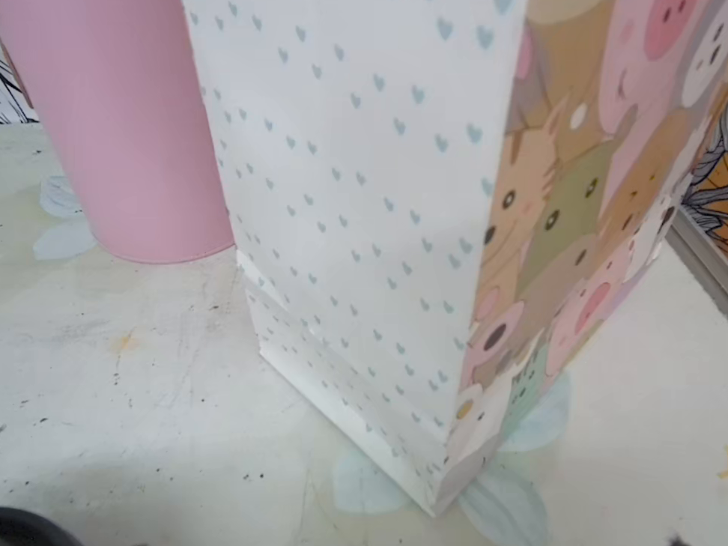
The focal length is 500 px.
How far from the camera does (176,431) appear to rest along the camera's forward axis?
21.9 cm

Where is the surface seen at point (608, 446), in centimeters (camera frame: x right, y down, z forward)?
(10.6, 7.0, 20.7)

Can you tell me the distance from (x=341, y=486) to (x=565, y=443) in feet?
0.32

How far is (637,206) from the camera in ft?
0.59

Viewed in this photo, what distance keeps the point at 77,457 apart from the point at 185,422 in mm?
41

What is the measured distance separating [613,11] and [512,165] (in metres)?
0.03

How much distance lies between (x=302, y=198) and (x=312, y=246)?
15mm

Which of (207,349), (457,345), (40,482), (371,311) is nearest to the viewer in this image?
(457,345)

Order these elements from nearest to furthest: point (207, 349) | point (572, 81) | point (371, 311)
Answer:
point (572, 81) → point (371, 311) → point (207, 349)

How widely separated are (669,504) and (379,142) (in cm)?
18.1

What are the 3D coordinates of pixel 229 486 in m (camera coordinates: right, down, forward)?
(-0.052, 0.079, 0.201)

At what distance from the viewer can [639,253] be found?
0.23 m

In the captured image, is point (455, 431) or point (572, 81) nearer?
point (572, 81)

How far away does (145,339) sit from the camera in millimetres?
254

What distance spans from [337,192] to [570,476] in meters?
0.15

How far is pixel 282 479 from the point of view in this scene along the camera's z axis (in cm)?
20.2

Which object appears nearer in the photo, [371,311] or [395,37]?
[395,37]

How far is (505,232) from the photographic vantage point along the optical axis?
10.6cm

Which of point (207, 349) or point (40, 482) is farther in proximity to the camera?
point (207, 349)

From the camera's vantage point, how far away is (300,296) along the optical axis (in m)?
0.18

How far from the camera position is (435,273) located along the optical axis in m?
0.12

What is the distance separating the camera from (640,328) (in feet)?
0.82

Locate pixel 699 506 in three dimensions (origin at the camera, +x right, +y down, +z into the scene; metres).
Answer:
(0.134, 0.087, 0.188)
